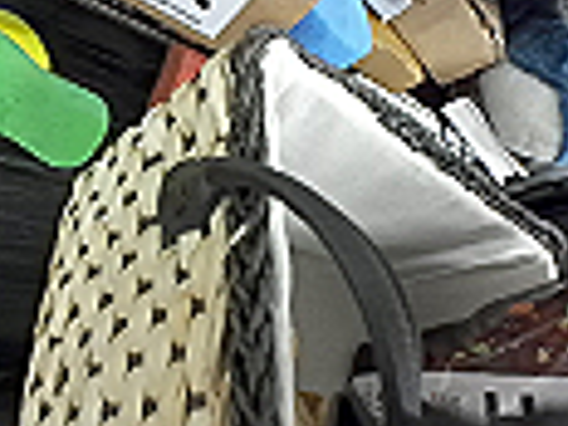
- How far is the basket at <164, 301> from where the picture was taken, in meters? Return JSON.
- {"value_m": 0.150}
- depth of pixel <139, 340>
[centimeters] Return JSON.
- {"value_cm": 15.1}
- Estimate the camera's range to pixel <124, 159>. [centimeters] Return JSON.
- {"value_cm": 20.2}
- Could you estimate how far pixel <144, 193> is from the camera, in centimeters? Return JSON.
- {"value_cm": 17.8}
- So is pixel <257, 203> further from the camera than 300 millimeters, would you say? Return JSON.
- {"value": false}
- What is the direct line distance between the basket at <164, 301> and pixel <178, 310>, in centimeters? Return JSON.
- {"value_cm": 0.9}
